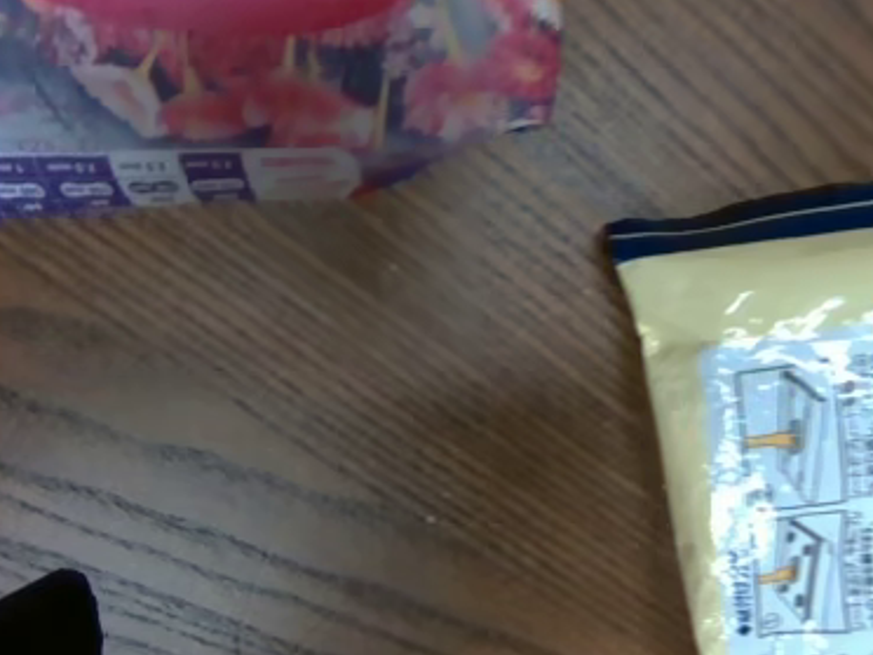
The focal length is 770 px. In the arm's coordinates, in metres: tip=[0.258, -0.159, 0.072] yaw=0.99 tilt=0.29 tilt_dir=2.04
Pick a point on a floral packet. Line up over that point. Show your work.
Floral packet: pixel (177, 41)
Where the gripper would land: (427, 421)
Gap right in the picture ≈ -0.036 m
Gap up in the picture ≈ 0.072 m
Picture right, in the arm's axes = (cos(yaw), sin(yaw)) = (cos(0.99), sin(0.99)) = (0.549, 0.836)
Picture up, in the arm's axes = (-sin(yaw), cos(yaw)) = (-0.836, 0.549)
Move = gap right × picture right + gap up × picture up = -0.036 × (0.549, 0.836) + 0.072 × (-0.836, 0.549) = (-0.080, 0.009) m
Goal = tip + move = (0.258, -0.159) + (-0.080, 0.009) = (0.178, -0.150) m
Distance to move = √((-0.080)² + 0.009²) = 0.081 m
Lined up before moving (within 0.02 m)? 0.081 ≥ 0.02, so no
